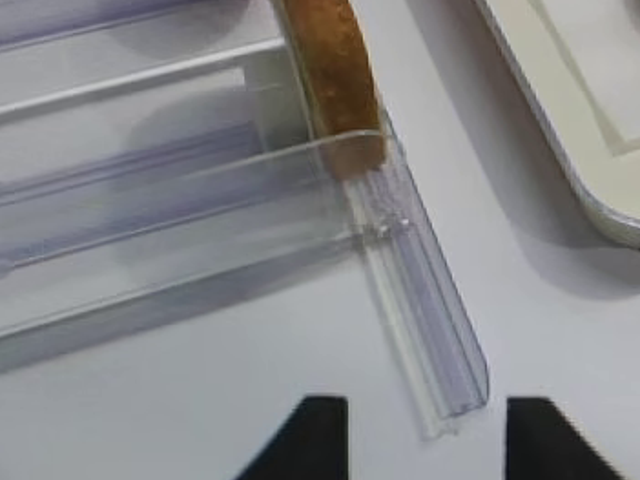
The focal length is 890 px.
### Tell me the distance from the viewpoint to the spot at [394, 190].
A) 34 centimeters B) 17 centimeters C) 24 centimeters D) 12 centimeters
A

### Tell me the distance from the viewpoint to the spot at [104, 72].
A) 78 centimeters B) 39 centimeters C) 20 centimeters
B

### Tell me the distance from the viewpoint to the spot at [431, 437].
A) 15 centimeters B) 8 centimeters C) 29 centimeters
C

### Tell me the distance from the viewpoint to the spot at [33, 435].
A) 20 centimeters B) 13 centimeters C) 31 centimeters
C

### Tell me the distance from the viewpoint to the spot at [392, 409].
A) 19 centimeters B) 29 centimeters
B

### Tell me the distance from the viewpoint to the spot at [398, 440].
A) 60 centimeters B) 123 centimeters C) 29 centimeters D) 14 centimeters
C

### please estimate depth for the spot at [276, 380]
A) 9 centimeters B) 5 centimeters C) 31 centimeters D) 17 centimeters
C

